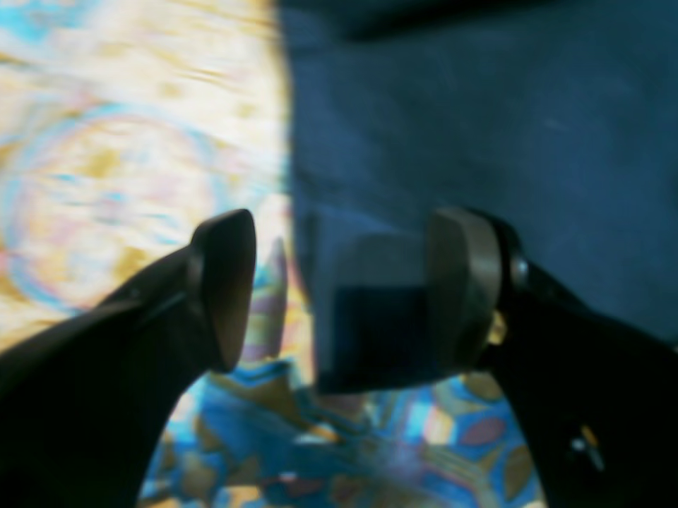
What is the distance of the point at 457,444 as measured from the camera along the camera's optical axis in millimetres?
136

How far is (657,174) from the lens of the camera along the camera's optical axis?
0.143 m

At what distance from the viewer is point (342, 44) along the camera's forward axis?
0.517ft

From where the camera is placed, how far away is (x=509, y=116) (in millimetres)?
151

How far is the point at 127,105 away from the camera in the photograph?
0.160 metres

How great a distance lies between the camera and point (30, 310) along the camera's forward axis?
0.151m

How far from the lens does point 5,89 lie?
165 millimetres

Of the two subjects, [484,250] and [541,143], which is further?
[541,143]

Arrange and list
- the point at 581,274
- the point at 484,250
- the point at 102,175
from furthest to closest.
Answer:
the point at 102,175, the point at 581,274, the point at 484,250

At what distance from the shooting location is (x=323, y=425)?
0.459 ft

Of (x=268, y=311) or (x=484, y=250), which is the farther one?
(x=268, y=311)

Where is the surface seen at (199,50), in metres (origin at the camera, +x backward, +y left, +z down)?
(-0.161, 0.058, -0.084)

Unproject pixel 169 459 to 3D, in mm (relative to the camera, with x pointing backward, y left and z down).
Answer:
(-141, 62, 75)

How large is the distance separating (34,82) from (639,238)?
0.829ft

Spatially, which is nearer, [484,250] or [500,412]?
[484,250]

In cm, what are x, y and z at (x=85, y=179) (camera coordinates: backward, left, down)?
(-15.7, 10.1, -3.0)

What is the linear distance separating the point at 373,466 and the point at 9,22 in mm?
237

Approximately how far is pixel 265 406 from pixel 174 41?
15.2 centimetres

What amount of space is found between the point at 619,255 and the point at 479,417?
8.0cm

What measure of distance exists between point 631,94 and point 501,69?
5.2cm

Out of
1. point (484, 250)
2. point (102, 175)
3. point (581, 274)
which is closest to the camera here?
point (484, 250)

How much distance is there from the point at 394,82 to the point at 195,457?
163 millimetres

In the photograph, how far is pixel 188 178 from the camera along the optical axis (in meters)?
0.154
